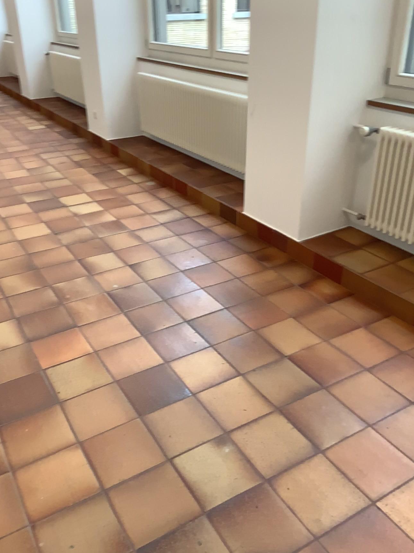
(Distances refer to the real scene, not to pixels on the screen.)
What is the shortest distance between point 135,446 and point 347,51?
237 centimetres

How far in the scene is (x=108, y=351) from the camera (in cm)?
244

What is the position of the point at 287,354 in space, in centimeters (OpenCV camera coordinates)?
(38, 37, 242)

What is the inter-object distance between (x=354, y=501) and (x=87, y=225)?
2759 mm

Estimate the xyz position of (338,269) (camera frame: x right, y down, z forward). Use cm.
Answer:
(78, -4, 307)

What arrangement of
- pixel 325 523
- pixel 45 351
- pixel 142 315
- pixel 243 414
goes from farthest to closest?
pixel 142 315 → pixel 45 351 → pixel 243 414 → pixel 325 523

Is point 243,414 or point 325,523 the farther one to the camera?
point 243,414

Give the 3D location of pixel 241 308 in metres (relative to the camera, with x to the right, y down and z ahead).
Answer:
(0.19, 0.17, 2.78)

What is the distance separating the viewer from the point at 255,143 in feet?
10.6

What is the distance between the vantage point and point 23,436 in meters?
1.95

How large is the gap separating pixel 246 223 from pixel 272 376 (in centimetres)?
172

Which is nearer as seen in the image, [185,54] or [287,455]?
[287,455]

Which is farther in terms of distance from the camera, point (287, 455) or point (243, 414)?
point (243, 414)

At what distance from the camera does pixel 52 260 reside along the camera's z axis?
3.30 metres

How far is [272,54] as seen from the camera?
2951 millimetres

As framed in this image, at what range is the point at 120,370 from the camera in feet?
7.60

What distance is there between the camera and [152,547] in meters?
1.56

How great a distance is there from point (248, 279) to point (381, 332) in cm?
84

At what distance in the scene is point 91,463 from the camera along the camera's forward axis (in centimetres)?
184

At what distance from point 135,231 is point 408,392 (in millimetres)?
2232

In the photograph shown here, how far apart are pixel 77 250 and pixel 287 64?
177cm

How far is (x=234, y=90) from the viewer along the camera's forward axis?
13.8 feet

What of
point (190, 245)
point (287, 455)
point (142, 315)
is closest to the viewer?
point (287, 455)
